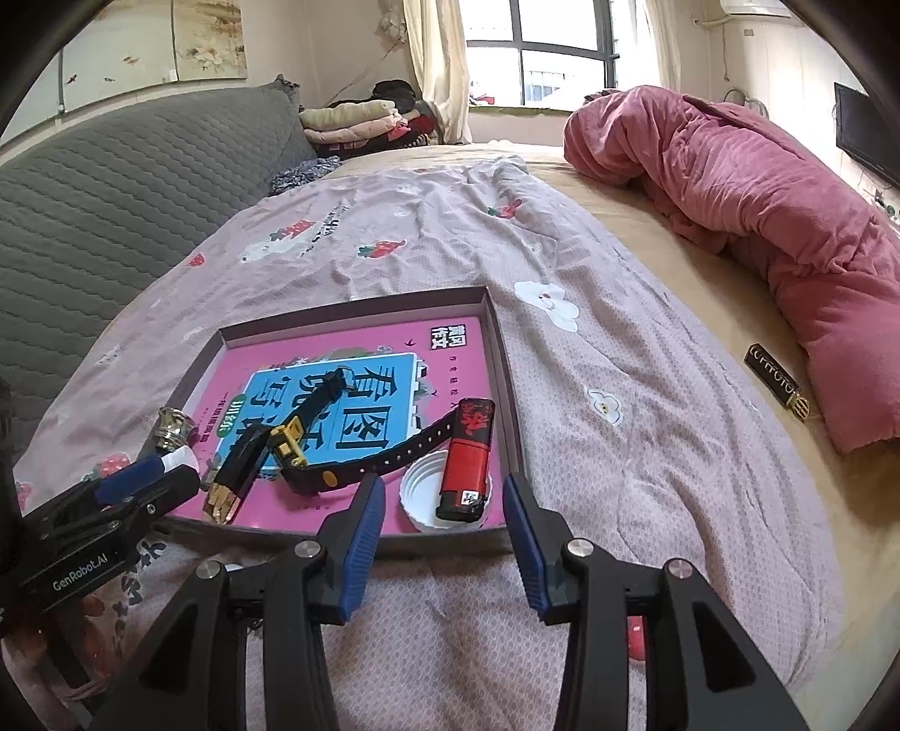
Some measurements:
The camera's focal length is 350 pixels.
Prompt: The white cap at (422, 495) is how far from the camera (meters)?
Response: Approximately 0.185 m

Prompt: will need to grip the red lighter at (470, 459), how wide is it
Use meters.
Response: Approximately 0.023 m

